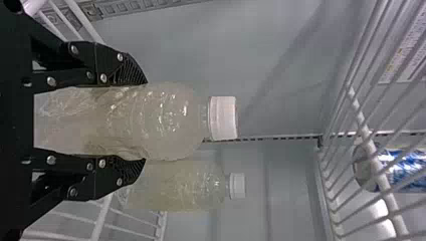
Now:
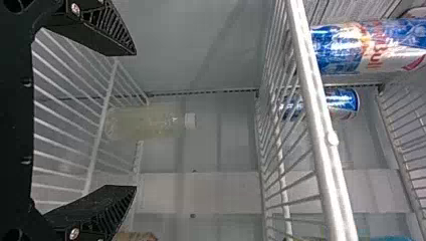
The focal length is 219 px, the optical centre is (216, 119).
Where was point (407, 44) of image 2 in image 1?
out of view
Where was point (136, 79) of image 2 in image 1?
hidden
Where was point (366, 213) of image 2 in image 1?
out of view
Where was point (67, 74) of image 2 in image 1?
hidden
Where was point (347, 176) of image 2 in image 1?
out of view
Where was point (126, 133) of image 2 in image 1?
[145, 201]
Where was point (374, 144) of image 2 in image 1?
out of view
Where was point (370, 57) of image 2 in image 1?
out of view
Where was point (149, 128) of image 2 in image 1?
[178, 196]
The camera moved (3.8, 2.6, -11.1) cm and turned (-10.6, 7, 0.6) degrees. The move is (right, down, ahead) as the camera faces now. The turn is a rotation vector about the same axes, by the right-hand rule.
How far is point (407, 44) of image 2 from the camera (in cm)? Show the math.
Match in image 1: out of view, so can't triangulate
Depth ≈ 20.4 cm
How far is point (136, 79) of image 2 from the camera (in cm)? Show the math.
Match in image 1: hidden, so can't triangulate
Depth ≈ 49.1 cm
